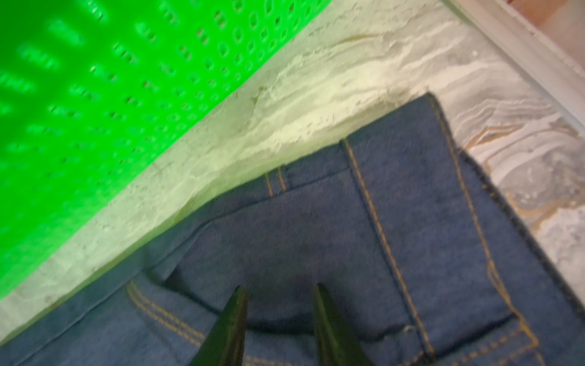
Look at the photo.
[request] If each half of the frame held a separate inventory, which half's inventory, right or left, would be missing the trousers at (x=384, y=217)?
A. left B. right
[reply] A
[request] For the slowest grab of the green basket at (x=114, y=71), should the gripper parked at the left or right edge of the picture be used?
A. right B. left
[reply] A
